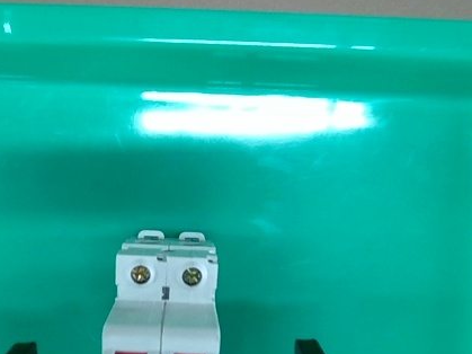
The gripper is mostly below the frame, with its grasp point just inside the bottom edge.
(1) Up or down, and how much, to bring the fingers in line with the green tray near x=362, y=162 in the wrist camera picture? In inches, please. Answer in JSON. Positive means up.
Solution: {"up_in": 2.7}
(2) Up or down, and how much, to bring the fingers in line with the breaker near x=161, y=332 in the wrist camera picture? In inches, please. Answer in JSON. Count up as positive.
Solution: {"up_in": 0.6}
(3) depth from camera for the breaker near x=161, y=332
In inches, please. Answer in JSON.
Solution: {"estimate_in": 5.6}
